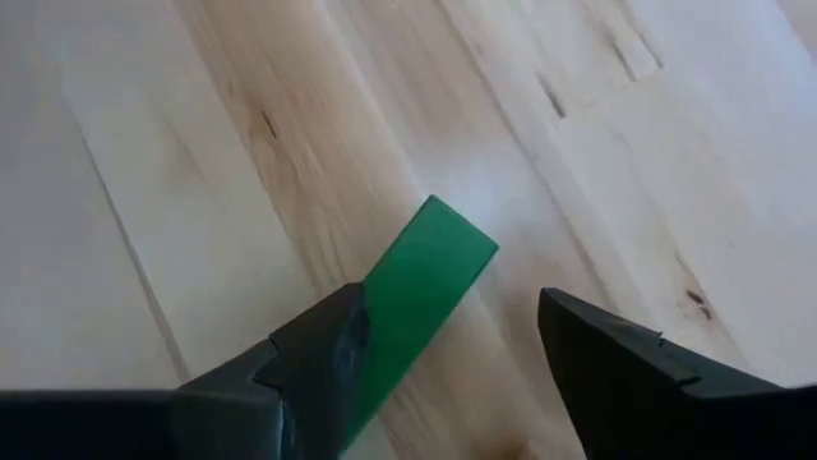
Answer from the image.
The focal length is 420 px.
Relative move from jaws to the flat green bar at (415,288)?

1.1 cm left, 0.2 cm up and 0.3 cm forward

